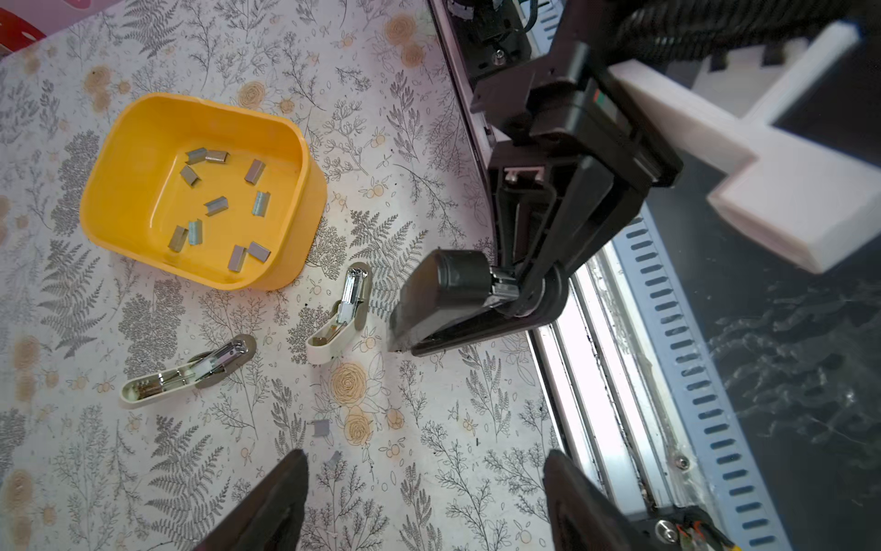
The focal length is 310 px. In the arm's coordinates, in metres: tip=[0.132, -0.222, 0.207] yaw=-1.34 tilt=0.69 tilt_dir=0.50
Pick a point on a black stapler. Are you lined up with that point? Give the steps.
Black stapler: pixel (443, 286)
Spot straight below the gripper: (471, 389)
Gap right in the picture ≈ 0.004 m
Gap up in the picture ≈ 0.057 m
Picture right, in the arm's axes = (cos(yaw), sin(yaw)) = (cos(-1.34), sin(-1.34)) = (0.229, -0.973)
Picture up, in the arm's axes = (-sin(yaw), cos(yaw)) = (0.973, 0.229)
Move = gap right × picture right + gap up × picture up = 0.004 × (0.229, -0.973) + 0.057 × (0.973, 0.229) = (0.056, 0.009) m
Target = tip + move = (0.132, -0.222) + (0.056, 0.009) = (0.188, -0.213) m
Distance to move = √(0.056² + 0.009²) = 0.057 m
Lined up (within 0.02 m)? 0.057 ≥ 0.02, so no
